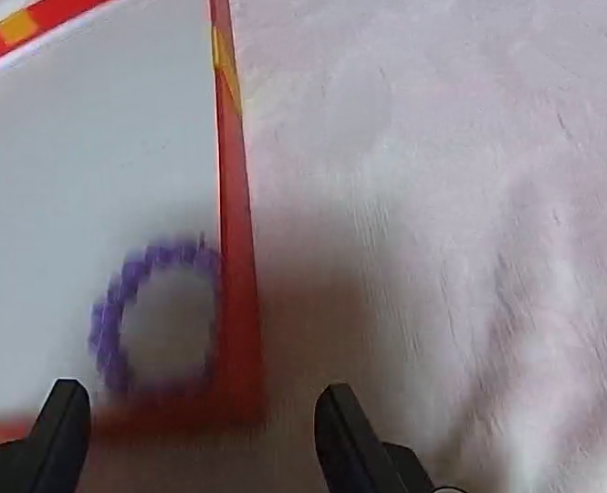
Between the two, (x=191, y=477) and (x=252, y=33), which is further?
(x=252, y=33)

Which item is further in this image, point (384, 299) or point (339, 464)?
point (384, 299)

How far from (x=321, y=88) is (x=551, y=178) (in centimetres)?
9.7

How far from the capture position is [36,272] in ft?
0.664

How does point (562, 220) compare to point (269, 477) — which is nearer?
point (269, 477)

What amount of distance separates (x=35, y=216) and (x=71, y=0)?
160mm

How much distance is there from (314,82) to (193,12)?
0.094 m

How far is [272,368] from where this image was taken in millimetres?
161

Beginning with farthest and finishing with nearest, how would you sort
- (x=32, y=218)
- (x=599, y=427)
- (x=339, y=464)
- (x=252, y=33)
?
(x=252, y=33) > (x=32, y=218) > (x=599, y=427) > (x=339, y=464)

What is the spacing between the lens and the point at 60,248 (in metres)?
0.206

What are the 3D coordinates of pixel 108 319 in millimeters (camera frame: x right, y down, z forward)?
(-65, 25, 179)

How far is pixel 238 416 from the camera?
14.2 cm

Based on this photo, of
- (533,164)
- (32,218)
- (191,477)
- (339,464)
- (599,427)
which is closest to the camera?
(339,464)

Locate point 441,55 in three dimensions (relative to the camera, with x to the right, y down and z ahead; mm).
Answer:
(58, -76, 215)

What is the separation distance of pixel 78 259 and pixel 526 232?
157mm

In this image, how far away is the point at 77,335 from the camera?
0.592 ft

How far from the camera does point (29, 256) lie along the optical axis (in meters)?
0.209

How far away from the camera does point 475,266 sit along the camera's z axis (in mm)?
164

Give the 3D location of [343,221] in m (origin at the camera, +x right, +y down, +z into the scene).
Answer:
(0.013, -0.008, 0.183)

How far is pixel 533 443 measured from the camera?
0.129 m

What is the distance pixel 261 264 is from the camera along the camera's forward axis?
18.1cm

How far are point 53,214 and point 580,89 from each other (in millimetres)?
217

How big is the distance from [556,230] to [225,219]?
4.05 inches
